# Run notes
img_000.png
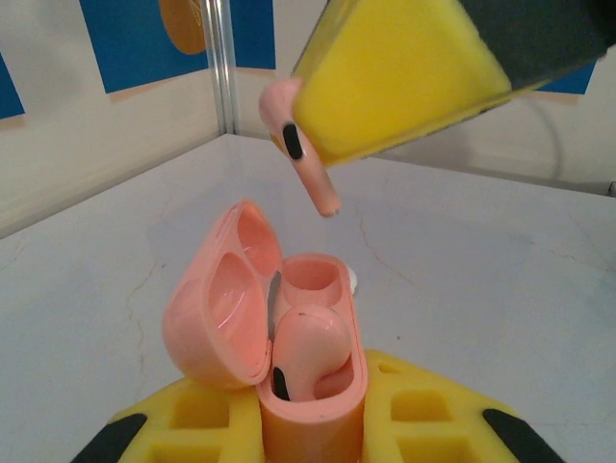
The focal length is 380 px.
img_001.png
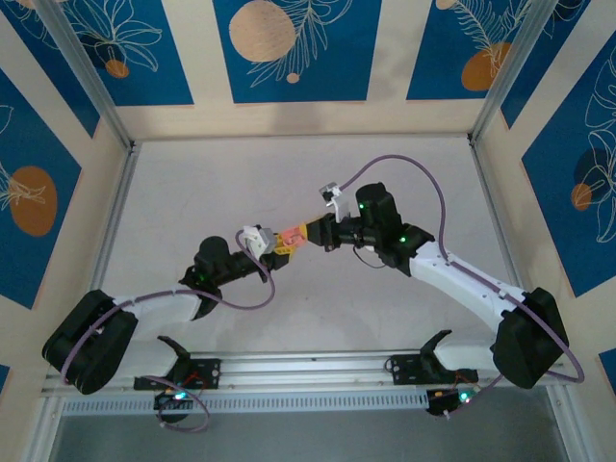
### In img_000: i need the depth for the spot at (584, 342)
Approx. 32.1 cm.

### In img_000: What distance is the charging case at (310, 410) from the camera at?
Approx. 6.4 cm.

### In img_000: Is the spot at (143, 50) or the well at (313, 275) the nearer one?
The well at (313, 275).

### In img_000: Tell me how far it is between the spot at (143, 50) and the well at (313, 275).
Approx. 67.5 cm.

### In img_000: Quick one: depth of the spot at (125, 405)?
Approx. 27.6 cm.

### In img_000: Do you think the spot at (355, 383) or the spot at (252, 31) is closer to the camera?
The spot at (355, 383).

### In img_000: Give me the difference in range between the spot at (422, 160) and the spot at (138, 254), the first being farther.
Approx. 26.2 cm.

